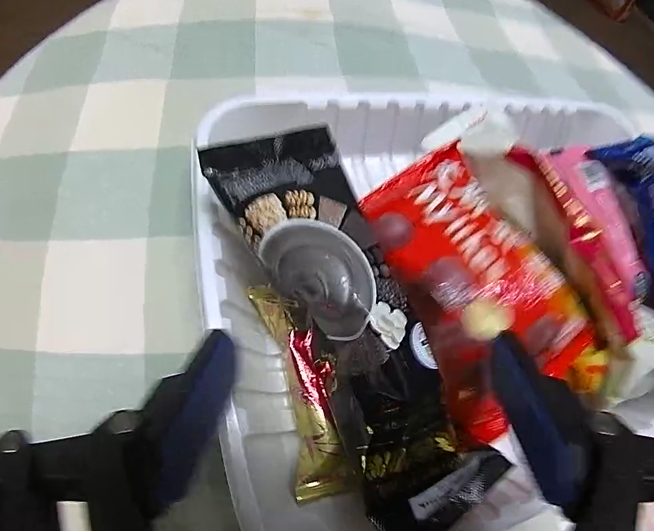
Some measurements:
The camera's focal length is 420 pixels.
Q1. For this photo, is pixel 613,307 or pixel 462,111 closer to the camera? Reply in plain English.
A1. Pixel 613,307 is in front.

Q2. Is it pixel 623,207 or pixel 550,319 that's farther from the camera? Reply in plain English.
A2. Pixel 623,207, I'd say.

Q3. distance camera pixel 645,171
Reply in plain English.
A3. 18.7 centimeters or so.

Q4. Pixel 572,308: less than 9.3 centimeters from camera? Write 1 for yes and 0 for no.
A4. 0

